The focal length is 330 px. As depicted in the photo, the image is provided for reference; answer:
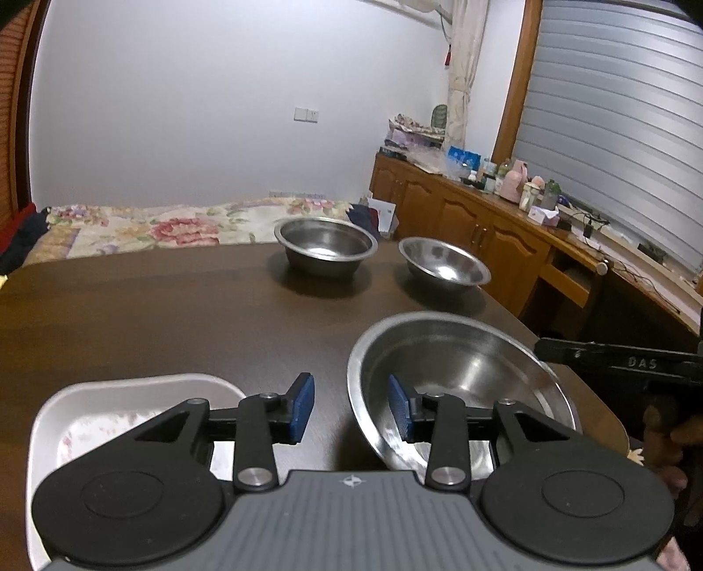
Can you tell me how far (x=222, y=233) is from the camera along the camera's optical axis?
108.5cm

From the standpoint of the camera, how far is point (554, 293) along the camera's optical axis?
1.33m

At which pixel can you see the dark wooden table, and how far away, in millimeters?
(176, 316), 277 millimeters

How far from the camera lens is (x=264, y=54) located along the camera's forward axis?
1533mm

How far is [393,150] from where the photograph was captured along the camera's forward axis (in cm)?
208.7

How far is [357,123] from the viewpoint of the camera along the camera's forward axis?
2.06 meters

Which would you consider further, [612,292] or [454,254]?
[612,292]

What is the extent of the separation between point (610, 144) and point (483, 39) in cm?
120.0

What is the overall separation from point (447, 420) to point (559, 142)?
198.7cm

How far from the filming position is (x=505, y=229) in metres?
1.35

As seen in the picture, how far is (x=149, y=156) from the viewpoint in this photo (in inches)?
62.50

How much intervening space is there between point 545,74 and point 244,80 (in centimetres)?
185.2

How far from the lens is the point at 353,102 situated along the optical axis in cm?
196.1

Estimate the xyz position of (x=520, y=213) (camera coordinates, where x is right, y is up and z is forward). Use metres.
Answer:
(0.789, 0.434, 1.374)

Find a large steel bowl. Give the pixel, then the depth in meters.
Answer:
(457, 374), 0.249 meters

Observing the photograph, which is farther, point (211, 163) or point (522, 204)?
point (211, 163)

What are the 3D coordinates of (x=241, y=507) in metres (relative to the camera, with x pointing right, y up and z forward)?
(-0.021, -0.038, 0.049)

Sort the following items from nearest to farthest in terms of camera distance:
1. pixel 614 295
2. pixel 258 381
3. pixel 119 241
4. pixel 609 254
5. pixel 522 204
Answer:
pixel 258 381, pixel 614 295, pixel 119 241, pixel 609 254, pixel 522 204

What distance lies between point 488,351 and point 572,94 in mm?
1934

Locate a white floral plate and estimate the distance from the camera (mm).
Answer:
(114, 409), 159 mm
